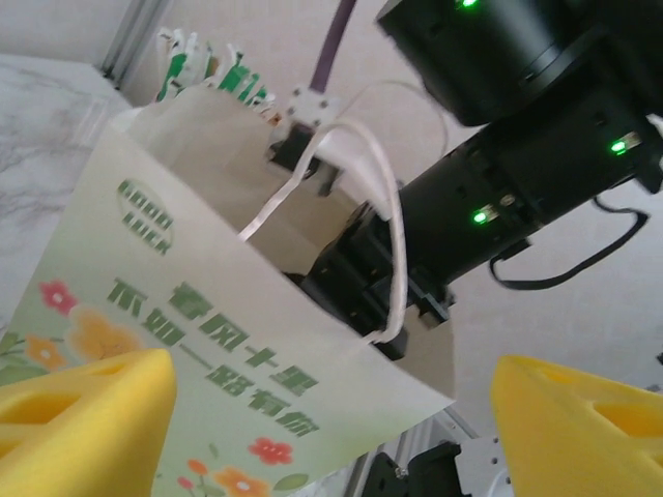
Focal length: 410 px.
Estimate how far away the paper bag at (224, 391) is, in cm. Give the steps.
Physical span ≈ 20.7 cm
Endpoints: (48, 246), (325, 474)
Span in pixels = √((325 - 48)² + (474 - 246)²) = 359 px
Depth = focal length · physical span / span in pixels = 410 · 20.7 / 359 = 23.6 cm
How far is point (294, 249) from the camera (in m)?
0.310
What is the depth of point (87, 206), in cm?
18.9
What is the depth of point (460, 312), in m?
0.661
